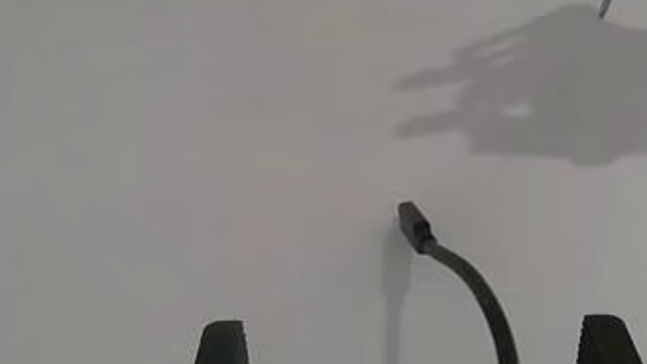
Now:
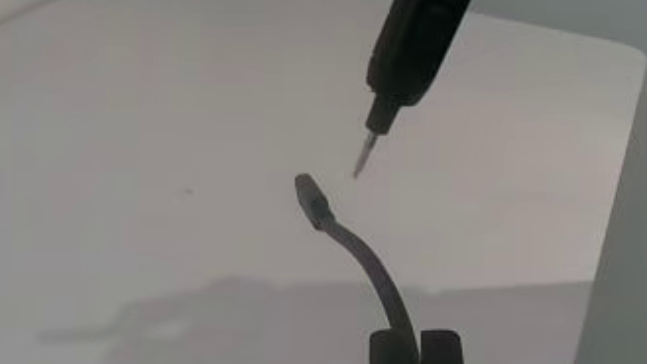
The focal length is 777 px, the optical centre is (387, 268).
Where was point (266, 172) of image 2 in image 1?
[335, 40]
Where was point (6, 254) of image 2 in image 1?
[52, 246]
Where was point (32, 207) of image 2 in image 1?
[61, 170]
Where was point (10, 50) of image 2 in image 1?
out of view
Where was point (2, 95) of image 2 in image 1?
out of view
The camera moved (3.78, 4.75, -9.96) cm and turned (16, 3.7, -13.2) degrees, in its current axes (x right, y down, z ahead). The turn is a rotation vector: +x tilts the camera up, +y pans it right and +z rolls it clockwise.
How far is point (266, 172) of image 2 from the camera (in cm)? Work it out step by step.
In image 1: (335, 40)
Lens distortion: small
With the camera's turn undone = (335, 40) rotated by (-16, -3.7, 13.2) degrees = (315, 250)
Disparity in y = 250 − 172 = 78 px
Pixels from centre = 250 − 268 = -18 px
Depth = (focal length × move down − pixels from centre × move ahead) / disparity = (777 × 4.75 − (-18) × (-9.96)) / 78 = (3690.75 − 179.28) / 78 = 3511.47 / 78 = 45.0 cm
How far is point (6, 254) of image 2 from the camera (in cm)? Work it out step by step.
In image 1: (52, 246)
Lens distortion: small
With the camera's turn undone = (52, 246) rotated by (-16, -3.7, 13.2) degrees = (-27, 381)
Disparity in y = 381 − 254 = 127 px
Pixels from centre = 381 − 268 = 113 px
Depth = (focal length × move down − pixels from centre × move ahead) / disparity = (777 × 4.75 − 113 × (-9.96)) / 127 = (3690.75 − (-1125.48)) / 127 = 4816.23 / 127 = 37.9 cm
